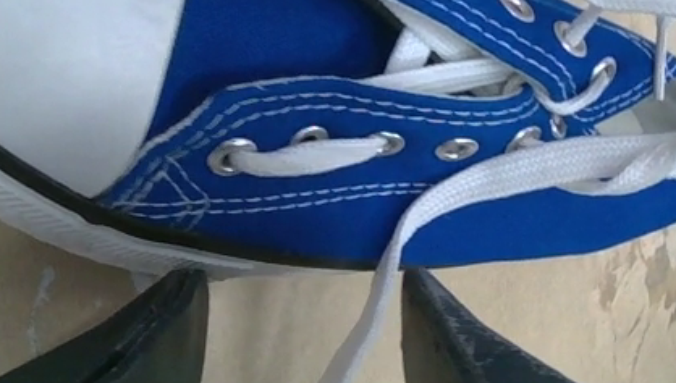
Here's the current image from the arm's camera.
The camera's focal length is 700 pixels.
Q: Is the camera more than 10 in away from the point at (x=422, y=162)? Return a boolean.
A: false
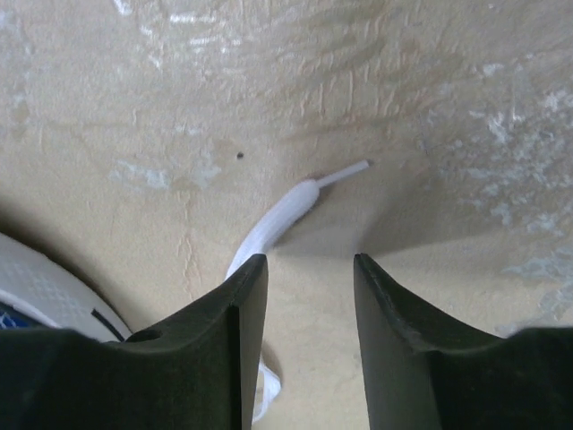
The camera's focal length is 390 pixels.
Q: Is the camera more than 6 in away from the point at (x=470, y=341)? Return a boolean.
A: false
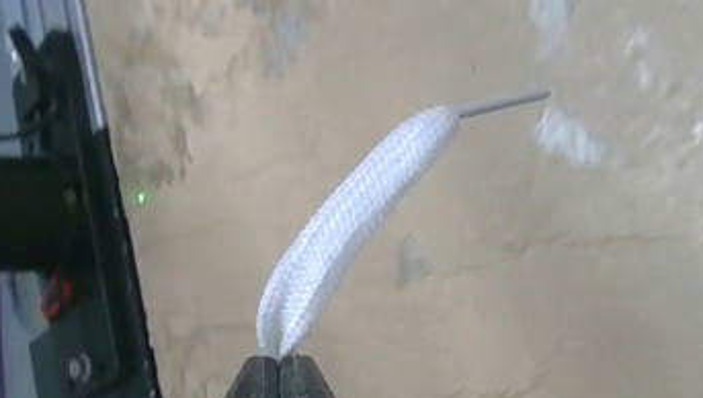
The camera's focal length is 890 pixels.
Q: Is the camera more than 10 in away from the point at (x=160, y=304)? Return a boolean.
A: true
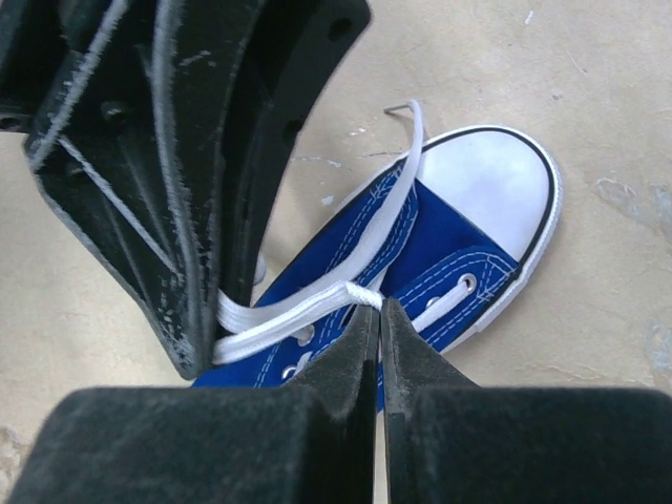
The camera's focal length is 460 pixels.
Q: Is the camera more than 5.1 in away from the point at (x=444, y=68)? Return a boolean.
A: true
